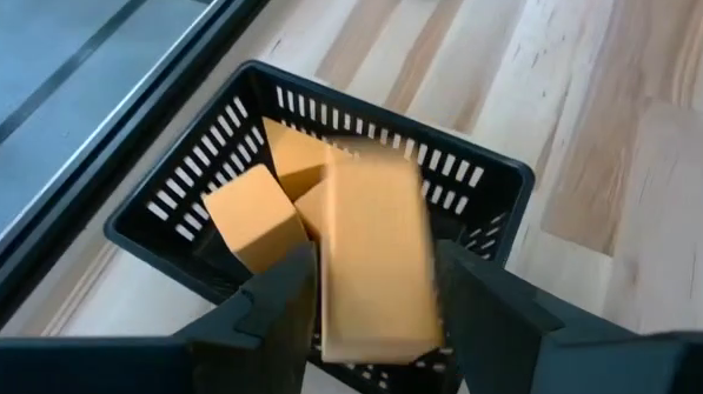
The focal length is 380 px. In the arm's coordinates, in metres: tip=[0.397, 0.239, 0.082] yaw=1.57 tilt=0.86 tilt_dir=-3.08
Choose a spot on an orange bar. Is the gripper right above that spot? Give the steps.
Orange bar: at (371, 261)
Going straight down, the gripper lands at: (380, 260)
Offset right in the image ≈ -0.003 m
Offset up in the image ≈ -0.001 m
Image right, in the arm's axes = (cos(yaw), sin(yaw)) = (cos(1.57), sin(1.57)) = (0.001, 1.000)
Image up, in the arm's axes = (-sin(yaw), cos(yaw)) = (-1.000, 0.001)
Move = offset right × image right + offset up × image up = -0.003 × (0.001, 1.000) + (-0.001) × (-1.000, 0.001) = (0.001, -0.003) m
Goal = tip + move = (0.397, 0.239) + (0.001, -0.003) = (0.398, 0.236) m
Distance to move = √(0.001² + (-0.003)²) = 0.003 m
Lined up (within 0.02 m)? 0.003 < 0.02, so yes
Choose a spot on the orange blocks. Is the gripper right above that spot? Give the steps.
Orange blocks: at (252, 209)
Going straight down, the gripper lands at: (380, 260)
Offset right in the image ≈ -0.050 m
Offset up in the image ≈ 0.032 m
Image right, in the arm's axes = (cos(yaw), sin(yaw)) = (cos(1.57), sin(1.57)) = (0.001, 1.000)
Image up, in the arm's axes = (-sin(yaw), cos(yaw)) = (-1.000, 0.001)
Move = offset right × image right + offset up × image up = -0.050 × (0.001, 1.000) + 0.032 × (-1.000, 0.001) = (-0.032, -0.050) m
Goal = tip + move = (0.397, 0.239) + (-0.032, -0.050) = (0.365, 0.189) m
Distance to move = √((-0.032)² + (-0.050)²) = 0.059 m
Lined up (within 0.02 m)? 0.059 ≥ 0.02, so no
